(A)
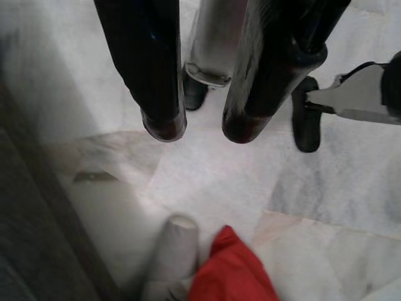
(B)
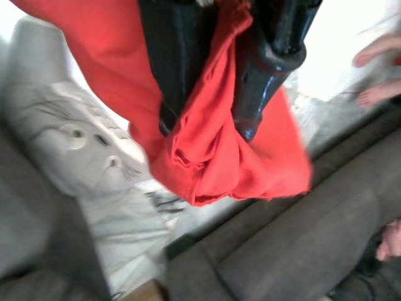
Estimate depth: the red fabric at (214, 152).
roughly 6.9 centimetres
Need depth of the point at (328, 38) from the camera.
roughly 99.1 centimetres
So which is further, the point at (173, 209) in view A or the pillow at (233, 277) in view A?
the point at (173, 209) in view A
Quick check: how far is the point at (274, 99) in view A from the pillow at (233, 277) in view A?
roughly 49.7 centimetres
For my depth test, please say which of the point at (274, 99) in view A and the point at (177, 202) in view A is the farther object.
the point at (177, 202) in view A
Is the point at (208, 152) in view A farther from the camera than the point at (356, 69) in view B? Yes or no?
no
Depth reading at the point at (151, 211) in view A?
roughly 61.3 centimetres
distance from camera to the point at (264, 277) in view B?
roughly 87.7 centimetres
